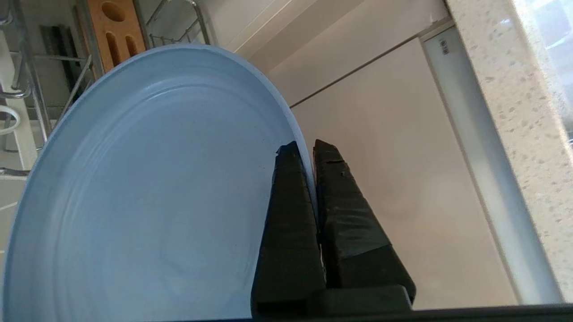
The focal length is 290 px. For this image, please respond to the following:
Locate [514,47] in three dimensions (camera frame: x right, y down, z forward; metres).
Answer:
(0.180, -0.093, 0.227)

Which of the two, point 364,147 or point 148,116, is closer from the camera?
point 148,116

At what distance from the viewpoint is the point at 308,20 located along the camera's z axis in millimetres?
341

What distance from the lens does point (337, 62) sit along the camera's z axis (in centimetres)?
35.9

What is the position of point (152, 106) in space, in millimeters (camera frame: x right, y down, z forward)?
(-94, -42, 206)

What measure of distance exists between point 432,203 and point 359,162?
3.72 inches

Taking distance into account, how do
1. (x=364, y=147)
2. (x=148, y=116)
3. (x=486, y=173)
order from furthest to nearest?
(x=364, y=147), (x=486, y=173), (x=148, y=116)

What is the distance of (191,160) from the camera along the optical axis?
0.640 ft

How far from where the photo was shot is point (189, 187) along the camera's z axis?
0.195 meters

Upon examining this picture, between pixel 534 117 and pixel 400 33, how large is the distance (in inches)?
5.76

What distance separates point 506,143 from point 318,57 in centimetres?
23.0

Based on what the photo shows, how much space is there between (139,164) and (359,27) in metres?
0.274

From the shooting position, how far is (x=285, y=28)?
13.57 inches

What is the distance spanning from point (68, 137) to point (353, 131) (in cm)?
28.6

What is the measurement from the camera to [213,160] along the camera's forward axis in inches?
7.32

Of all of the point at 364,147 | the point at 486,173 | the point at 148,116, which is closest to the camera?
the point at 148,116

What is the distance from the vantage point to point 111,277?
7.76 inches

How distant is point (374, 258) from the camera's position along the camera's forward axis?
74 millimetres

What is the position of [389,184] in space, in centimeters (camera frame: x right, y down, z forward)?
(12.2, 2.3, 34.2)

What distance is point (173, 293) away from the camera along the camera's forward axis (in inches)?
7.31

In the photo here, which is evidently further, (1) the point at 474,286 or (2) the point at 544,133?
(1) the point at 474,286

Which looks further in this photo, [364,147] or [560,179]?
[364,147]

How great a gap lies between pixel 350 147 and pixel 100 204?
0.891 feet
